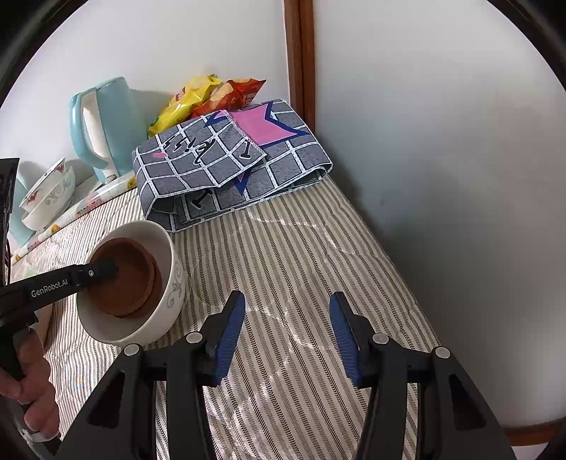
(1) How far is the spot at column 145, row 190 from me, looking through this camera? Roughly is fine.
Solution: 210 mm.
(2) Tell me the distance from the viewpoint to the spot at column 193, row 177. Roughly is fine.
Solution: 248 mm.
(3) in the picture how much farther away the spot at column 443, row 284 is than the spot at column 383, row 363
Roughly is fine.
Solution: 204 mm.
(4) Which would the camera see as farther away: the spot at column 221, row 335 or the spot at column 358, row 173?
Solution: The spot at column 358, row 173.
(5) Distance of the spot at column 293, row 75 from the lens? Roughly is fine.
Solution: 415 mm.
